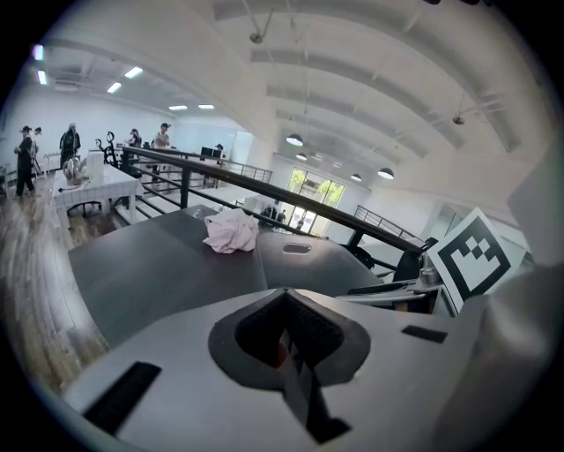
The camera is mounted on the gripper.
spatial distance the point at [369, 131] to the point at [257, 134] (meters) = 3.99
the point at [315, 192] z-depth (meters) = 7.07
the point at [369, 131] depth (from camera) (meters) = 3.49
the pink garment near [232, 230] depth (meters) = 0.54
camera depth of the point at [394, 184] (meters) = 4.92
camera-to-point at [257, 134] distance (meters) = 4.40
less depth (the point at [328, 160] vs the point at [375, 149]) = point at [375, 149]
